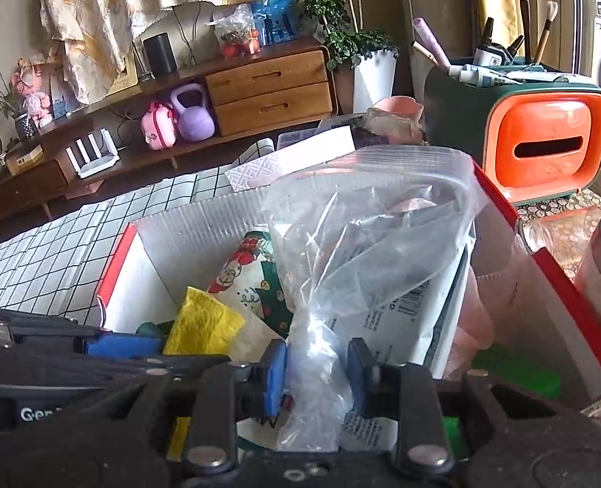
Query: What is the depth value of the spot at pixel <312, 78>?
A. 1489 mm
B. 815 mm
Result: A
Query: Please tell me the depth of the box at <126, 245> as seen from the camera.
A. 462 mm
B. 269 mm
C. 791 mm
D. 157 mm
Result: B
Query: Which is farther away in this picture, the spot at pixel <599, 239> or the spot at pixel <237, 209>?
A. the spot at pixel <237, 209>
B. the spot at pixel <599, 239>
Result: A
